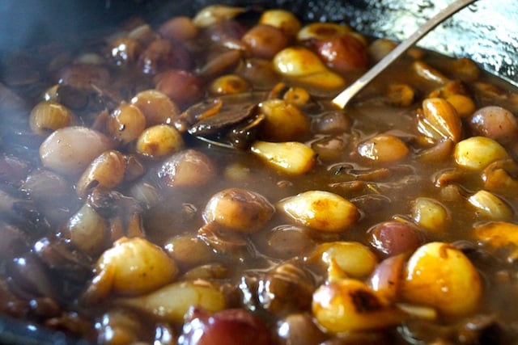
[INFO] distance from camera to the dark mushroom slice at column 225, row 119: 51.7 centimeters
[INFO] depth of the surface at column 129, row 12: 64.2 centimeters
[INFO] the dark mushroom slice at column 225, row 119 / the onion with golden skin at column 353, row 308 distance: 15.7 centimeters
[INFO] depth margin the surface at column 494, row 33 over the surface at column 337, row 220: 13.6 centimeters
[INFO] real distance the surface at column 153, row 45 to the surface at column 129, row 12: 6.2 centimeters
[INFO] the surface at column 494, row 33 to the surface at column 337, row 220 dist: 20.3 centimeters
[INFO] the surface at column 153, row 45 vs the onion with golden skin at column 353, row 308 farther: the surface at column 153, row 45
